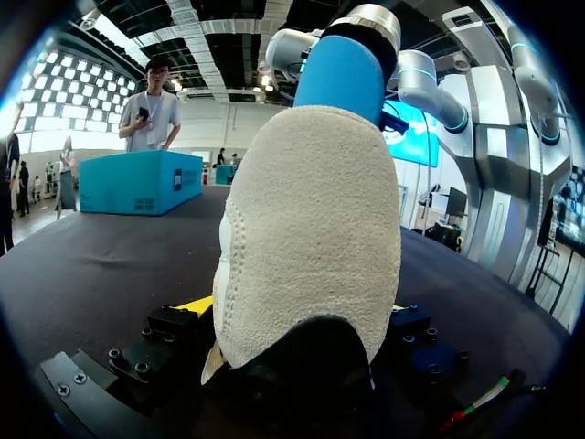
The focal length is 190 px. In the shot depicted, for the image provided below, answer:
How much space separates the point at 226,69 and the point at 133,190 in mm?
5663

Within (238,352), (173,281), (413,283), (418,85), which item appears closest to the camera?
(238,352)

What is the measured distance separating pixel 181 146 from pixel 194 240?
6918mm

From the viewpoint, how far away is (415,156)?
1553 millimetres

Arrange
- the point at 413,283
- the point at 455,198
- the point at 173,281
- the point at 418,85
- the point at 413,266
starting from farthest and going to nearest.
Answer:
the point at 455,198, the point at 418,85, the point at 413,266, the point at 413,283, the point at 173,281

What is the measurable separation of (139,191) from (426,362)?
473 millimetres

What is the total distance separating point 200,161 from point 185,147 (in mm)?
6420

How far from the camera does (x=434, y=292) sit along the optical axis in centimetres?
17.7

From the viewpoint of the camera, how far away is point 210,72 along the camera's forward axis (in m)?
3.567

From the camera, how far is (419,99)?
1.176ft

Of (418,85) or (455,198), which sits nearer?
(418,85)

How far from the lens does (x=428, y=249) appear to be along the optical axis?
0.337m

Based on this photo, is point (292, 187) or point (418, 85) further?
point (418, 85)

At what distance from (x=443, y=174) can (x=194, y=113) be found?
7230 mm

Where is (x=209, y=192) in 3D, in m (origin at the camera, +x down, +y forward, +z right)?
(-0.126, 0.723, -0.325)

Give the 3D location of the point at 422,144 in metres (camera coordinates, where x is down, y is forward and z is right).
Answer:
(-0.784, 1.475, 1.309)

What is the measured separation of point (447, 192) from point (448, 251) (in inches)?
107.89

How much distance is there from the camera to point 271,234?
0.165ft

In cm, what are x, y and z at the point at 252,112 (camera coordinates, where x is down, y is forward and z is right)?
(-393.1, 589.5, -133.8)

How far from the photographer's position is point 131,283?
13.1cm

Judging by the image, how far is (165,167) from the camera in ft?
1.117

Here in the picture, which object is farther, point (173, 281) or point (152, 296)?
point (173, 281)

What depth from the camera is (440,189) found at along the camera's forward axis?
2299mm
